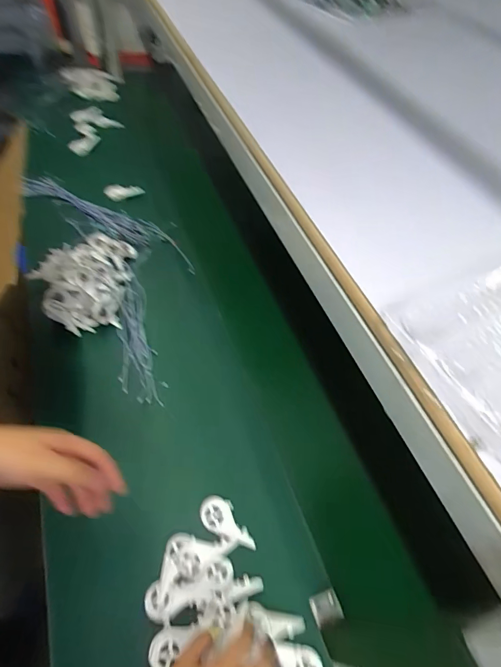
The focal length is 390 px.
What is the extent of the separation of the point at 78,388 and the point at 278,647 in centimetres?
59.9

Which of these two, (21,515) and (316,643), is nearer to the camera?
(316,643)

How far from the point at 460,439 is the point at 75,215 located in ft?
3.31

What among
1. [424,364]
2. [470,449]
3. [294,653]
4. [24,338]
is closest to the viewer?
[470,449]

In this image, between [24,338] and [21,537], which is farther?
[21,537]

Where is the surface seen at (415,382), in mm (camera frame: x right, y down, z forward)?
(117, 35, 278)

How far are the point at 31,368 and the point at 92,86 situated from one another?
1.07m

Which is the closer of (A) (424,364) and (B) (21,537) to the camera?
(A) (424,364)

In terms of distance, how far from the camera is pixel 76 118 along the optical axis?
1242 mm

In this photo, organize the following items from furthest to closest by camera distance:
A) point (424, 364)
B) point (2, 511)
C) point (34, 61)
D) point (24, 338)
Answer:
point (34, 61)
point (2, 511)
point (24, 338)
point (424, 364)

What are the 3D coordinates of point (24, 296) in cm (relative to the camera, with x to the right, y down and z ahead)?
(-47.3, -7.8, 82.5)

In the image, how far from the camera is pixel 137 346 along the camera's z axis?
0.80 m

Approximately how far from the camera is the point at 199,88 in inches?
21.69

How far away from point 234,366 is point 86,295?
0.35 meters

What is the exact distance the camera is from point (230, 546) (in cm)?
59.7

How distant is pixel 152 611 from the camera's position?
53.8 centimetres

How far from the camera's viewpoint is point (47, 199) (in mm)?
1020

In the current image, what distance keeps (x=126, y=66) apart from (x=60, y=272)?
1.15m

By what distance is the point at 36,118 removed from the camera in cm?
120.9

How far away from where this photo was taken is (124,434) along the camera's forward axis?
84.4cm

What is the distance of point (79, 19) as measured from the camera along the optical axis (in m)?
1.34

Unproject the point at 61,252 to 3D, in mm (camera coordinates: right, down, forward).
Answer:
(-403, -173, 843)

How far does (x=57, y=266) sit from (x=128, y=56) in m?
1.12
